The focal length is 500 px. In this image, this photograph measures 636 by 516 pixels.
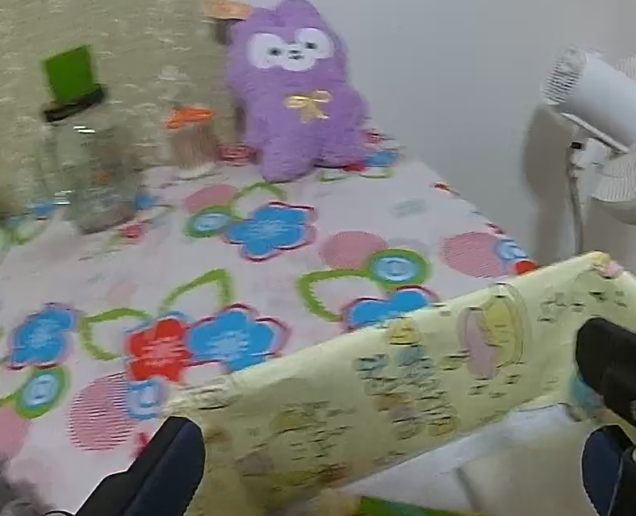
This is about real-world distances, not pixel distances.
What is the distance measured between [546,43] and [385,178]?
42.3 cm

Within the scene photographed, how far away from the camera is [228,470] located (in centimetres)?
17.2

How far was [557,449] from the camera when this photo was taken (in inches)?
7.59

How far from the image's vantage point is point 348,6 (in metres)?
0.574

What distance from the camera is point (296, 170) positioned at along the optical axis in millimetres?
505

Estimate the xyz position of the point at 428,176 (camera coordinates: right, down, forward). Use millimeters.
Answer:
(110, -83, 485)

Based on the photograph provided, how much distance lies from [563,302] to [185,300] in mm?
271

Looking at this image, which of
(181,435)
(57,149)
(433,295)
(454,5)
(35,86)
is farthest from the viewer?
(454,5)

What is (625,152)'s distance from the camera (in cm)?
59.0

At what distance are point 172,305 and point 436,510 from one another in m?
0.256

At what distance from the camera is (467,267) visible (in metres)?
0.356

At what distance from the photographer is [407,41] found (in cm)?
61.9

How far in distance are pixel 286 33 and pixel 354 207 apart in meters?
0.222

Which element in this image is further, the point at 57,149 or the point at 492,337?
the point at 57,149

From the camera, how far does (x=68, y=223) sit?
1.698 ft

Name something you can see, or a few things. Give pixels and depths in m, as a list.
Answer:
- yellow cartoon-print fabric box [426,376]: 0.188 m
- purple plush toy [297,93]: 0.490 m

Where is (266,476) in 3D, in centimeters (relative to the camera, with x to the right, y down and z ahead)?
(-2.3, 8.9, 18.9)

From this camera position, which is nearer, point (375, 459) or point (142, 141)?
point (375, 459)
